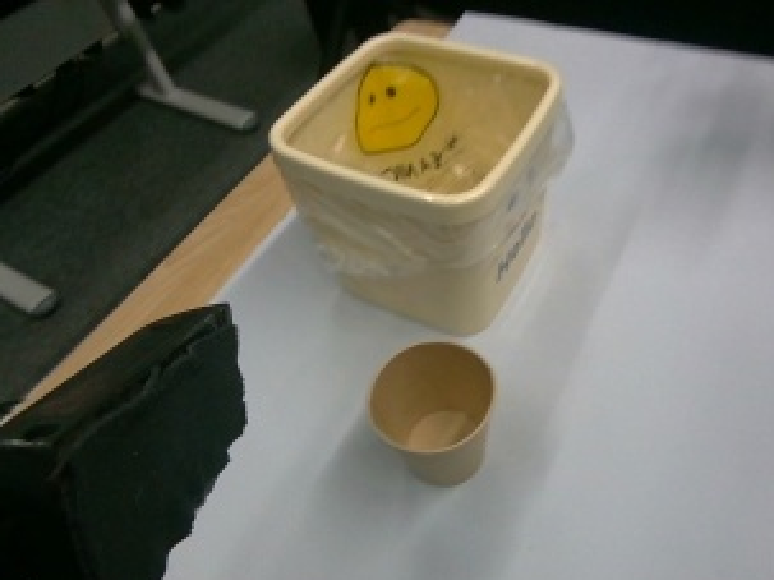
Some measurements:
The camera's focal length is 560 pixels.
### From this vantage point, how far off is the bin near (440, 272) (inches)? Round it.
14

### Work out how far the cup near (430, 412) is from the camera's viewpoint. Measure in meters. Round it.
0.39

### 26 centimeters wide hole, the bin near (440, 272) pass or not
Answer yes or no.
Yes

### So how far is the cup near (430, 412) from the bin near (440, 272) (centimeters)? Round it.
10

